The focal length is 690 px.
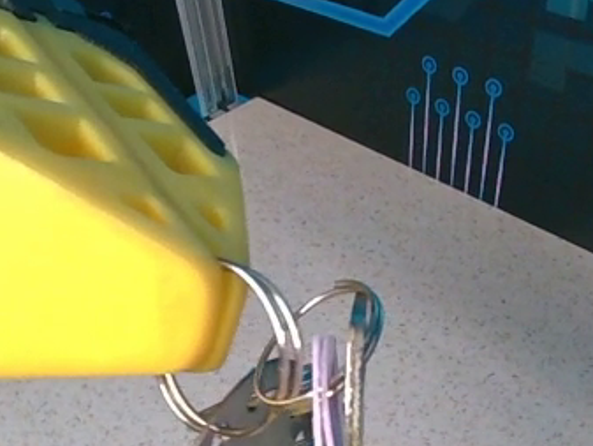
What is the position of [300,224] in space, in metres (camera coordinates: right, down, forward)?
(0.004, 0.002, 0.690)

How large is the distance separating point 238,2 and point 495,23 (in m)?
0.361

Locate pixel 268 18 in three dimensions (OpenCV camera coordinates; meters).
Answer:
(-0.032, -0.235, 0.814)

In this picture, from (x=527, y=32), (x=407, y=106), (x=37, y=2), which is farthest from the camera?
(x=407, y=106)

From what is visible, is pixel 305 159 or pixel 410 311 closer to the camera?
pixel 410 311

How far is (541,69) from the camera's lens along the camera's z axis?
574 mm

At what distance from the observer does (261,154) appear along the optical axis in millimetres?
795

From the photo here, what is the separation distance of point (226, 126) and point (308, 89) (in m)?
0.112

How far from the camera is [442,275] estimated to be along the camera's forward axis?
614 millimetres

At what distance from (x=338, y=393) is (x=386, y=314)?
52.1 cm

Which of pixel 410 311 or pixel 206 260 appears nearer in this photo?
pixel 206 260

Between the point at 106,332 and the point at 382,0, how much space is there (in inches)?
25.04

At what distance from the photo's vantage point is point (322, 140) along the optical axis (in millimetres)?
806

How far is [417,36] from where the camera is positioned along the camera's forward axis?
659 mm

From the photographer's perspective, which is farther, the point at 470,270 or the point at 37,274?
the point at 470,270

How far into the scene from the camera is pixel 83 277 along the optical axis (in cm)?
8.4

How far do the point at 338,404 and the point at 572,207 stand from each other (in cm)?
59.6

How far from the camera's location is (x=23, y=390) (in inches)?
22.05

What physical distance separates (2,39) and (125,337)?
5.3cm

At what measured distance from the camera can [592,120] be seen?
559 mm

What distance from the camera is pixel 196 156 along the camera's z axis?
0.371 feet

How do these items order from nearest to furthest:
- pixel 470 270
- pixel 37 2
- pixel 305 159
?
1. pixel 37 2
2. pixel 470 270
3. pixel 305 159

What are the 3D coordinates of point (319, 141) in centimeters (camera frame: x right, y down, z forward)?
(2.7, -9.3, 80.4)
